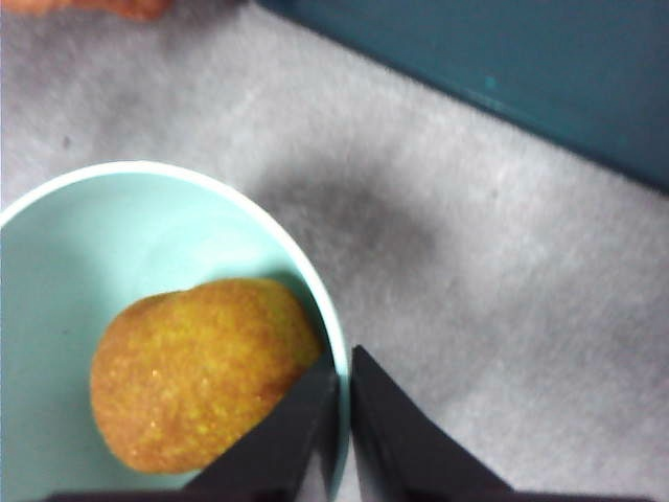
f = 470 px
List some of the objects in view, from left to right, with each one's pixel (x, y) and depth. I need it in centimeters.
- light green bowl: [81, 247], 16.0 cm
- brown fried food piece: [178, 378], 12.6 cm
- dark teal tray: [591, 77], 16.6 cm

